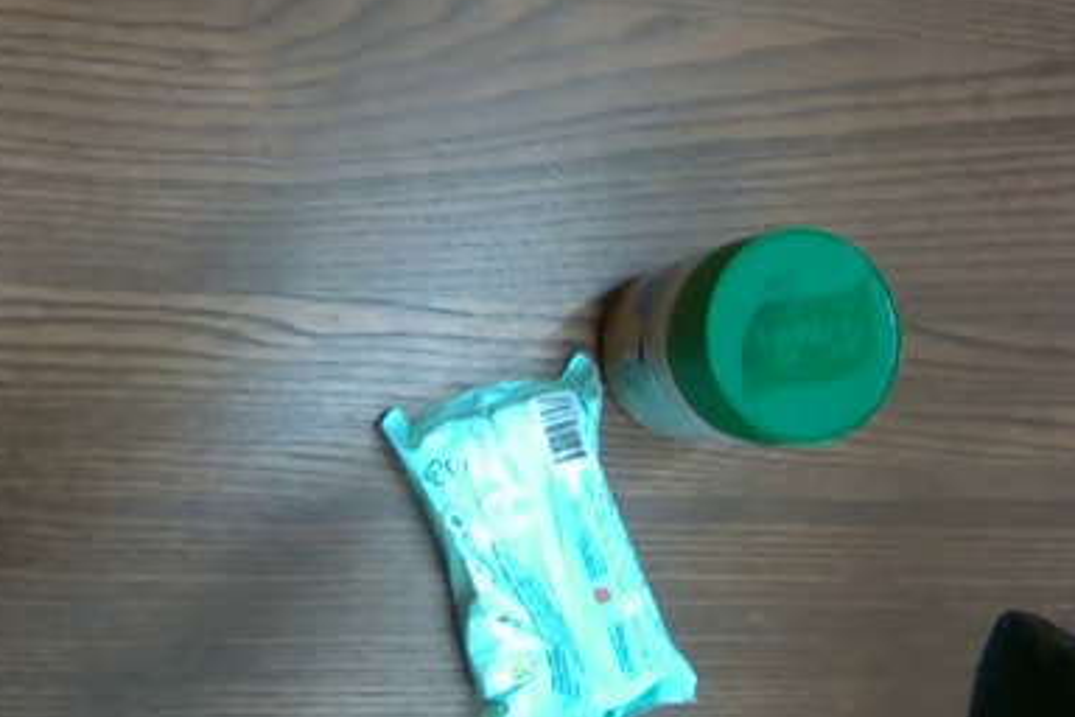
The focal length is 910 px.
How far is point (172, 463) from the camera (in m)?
0.316
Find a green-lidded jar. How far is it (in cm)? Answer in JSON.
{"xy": [754, 331], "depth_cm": 26.7}
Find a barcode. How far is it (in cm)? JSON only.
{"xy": [561, 429], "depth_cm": 31.8}
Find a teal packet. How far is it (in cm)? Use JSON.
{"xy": [575, 656], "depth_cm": 30.9}
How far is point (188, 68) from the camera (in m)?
0.325
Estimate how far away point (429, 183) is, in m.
0.339
